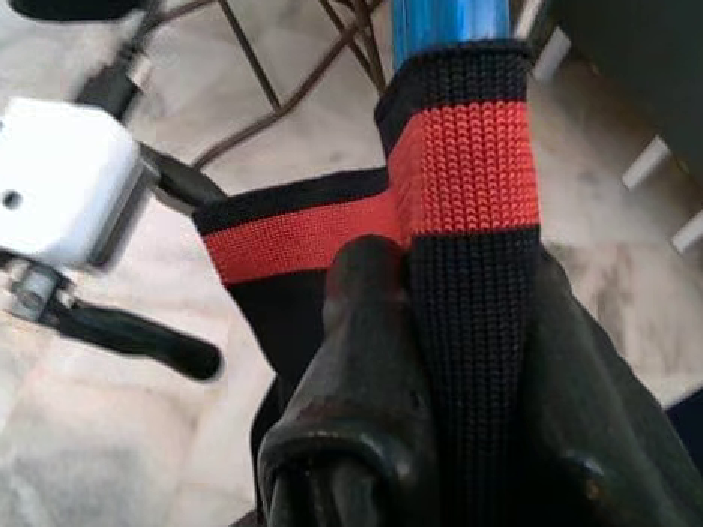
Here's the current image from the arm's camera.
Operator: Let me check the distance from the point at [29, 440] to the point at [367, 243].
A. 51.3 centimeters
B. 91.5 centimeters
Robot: B
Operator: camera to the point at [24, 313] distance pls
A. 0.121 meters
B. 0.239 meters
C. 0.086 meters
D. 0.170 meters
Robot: B
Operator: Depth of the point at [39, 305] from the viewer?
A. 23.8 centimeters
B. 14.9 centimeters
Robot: A
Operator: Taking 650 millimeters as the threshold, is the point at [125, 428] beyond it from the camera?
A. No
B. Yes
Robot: B
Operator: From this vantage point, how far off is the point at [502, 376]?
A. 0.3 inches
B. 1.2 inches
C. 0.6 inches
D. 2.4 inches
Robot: D
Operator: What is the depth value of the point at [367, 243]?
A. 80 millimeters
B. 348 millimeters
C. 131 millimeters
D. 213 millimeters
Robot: A
